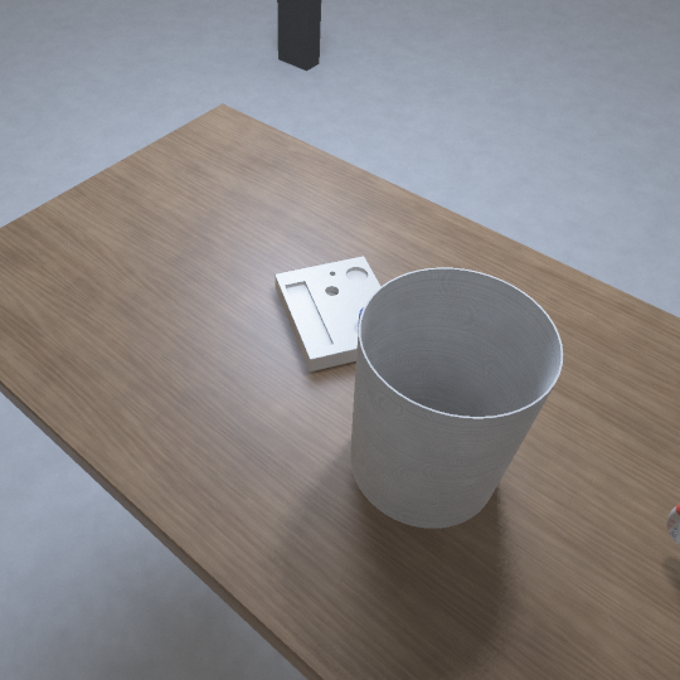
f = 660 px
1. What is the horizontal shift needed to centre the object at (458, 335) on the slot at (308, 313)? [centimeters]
18.9 centimetres
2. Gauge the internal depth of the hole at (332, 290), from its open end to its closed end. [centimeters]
0.8 centimetres
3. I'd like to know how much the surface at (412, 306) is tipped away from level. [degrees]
88 degrees
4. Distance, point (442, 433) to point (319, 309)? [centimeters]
27.4 centimetres
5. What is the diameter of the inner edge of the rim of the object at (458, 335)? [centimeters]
13.6 centimetres
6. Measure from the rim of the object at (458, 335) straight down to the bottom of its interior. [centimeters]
15.9 centimetres
